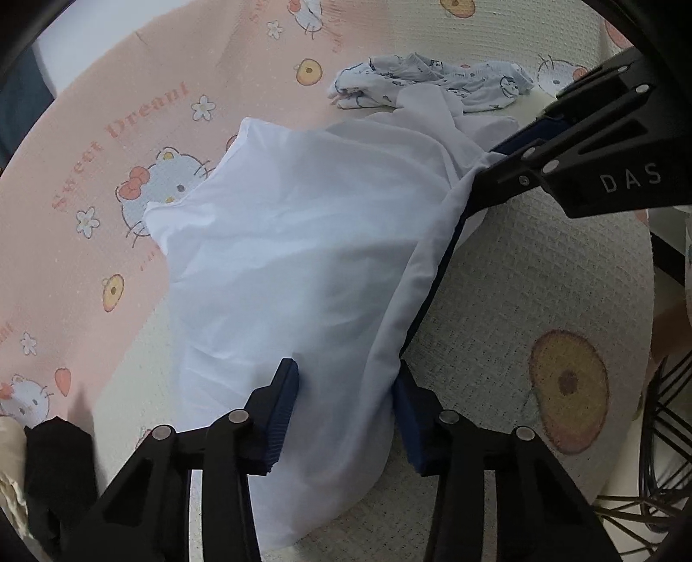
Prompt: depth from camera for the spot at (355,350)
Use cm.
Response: 12.8 cm

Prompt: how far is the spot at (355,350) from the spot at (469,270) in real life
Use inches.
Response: 3.1 in

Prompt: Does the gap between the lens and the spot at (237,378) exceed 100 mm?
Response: yes

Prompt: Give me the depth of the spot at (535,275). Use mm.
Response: 122 mm

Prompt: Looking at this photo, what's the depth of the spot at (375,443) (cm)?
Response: 10.5 cm

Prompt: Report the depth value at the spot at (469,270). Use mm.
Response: 141 mm

